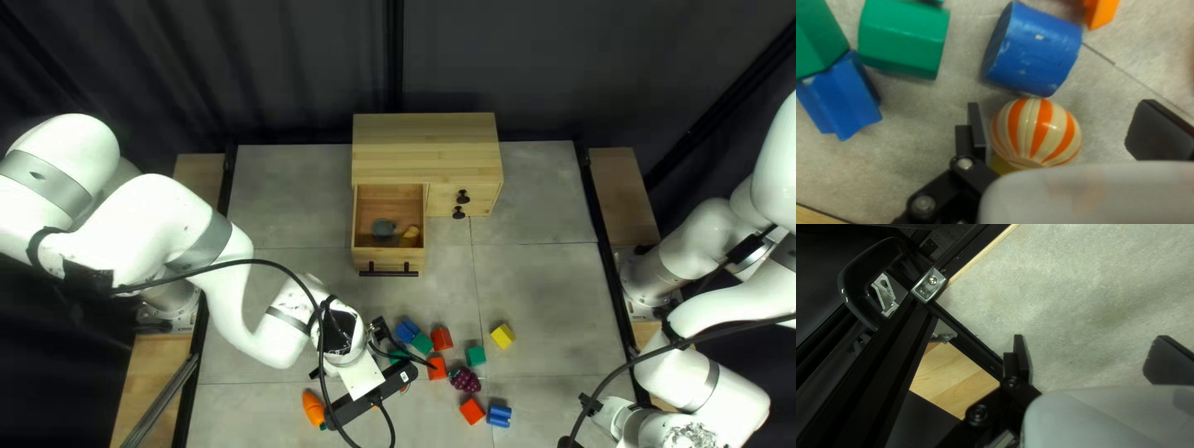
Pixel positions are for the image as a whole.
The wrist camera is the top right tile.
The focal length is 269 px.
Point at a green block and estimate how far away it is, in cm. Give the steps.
Position in the image: (903, 36)
Endpoints: (859, 26), (943, 44)
Apparent span = √((943 − 859)² + (44 − 26)²) = 86 px
Real span ≈ 4.0 cm
Distance = focal length × real span / apparent span = 269 × 4.0 / 86 = 12.5 cm
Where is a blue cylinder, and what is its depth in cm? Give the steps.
Position in the image: (1032, 49)
Endpoints: (991, 37), (1071, 68)
Apparent span = √((1071 − 991)² + (68 − 37)²) = 86 px
Real span ≈ 4.6 cm
Distance = focal length × real span / apparent span = 269 × 4.6 / 86 = 14.4 cm
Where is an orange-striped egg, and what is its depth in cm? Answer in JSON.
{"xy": [1036, 132], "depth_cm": 14.4}
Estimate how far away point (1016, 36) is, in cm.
13.2
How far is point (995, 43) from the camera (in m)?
0.147
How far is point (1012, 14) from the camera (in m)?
0.131
